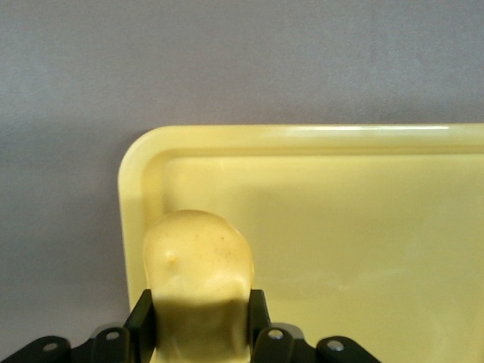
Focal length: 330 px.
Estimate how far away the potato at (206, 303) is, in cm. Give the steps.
True span ≈ 4.0 cm
Opposite edges: (154, 308), (248, 300)
Apparent span = √((248 - 154)² + (308 - 300)²) = 94 px
Depth = focal length × true span / apparent span = 330 × 4.0 / 94 = 14.0 cm
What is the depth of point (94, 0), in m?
0.211
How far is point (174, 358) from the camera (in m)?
0.143
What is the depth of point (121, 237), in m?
0.256
